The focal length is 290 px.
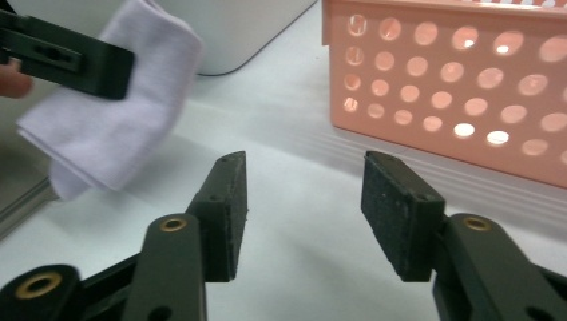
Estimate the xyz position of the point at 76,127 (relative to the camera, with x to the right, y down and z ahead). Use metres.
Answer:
(-0.096, -0.015, 0.134)

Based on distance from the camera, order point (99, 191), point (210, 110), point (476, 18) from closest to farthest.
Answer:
point (476, 18) → point (99, 191) → point (210, 110)

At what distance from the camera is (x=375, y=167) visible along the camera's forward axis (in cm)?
8.5

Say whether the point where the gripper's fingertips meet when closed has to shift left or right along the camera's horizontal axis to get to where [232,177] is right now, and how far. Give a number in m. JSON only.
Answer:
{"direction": "left", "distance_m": 0.023}

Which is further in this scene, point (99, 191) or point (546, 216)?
point (99, 191)

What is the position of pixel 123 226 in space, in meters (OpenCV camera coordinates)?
(-0.083, 0.035, 0.152)

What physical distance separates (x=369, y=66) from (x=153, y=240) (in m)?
0.127

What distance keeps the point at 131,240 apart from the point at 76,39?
0.310 ft

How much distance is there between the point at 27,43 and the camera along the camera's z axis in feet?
0.378

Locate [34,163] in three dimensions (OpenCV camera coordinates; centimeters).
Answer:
(-16.1, 0.2, 18.7)

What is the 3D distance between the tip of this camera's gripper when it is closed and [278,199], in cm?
4.6

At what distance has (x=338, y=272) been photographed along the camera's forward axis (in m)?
0.126

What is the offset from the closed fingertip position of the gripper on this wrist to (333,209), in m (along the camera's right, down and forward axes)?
(0.017, 0.018, 0.035)

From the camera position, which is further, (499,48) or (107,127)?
(107,127)

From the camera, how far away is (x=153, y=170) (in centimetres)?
17.7

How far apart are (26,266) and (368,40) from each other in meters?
0.197

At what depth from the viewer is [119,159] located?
0.452ft

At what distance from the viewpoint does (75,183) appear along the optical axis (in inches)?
5.69

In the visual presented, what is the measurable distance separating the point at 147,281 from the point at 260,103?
0.176m

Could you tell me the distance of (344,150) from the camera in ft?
0.574

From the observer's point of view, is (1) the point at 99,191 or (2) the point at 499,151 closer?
(2) the point at 499,151

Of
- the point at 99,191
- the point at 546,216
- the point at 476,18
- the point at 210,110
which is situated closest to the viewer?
the point at 476,18

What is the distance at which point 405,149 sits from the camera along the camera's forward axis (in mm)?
171

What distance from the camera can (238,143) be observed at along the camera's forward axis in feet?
0.615

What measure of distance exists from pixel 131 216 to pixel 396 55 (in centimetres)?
15.7

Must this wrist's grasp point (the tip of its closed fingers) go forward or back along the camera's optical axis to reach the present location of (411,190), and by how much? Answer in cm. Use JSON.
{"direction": "back", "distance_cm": 4.1}

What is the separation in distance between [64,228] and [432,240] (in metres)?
0.175
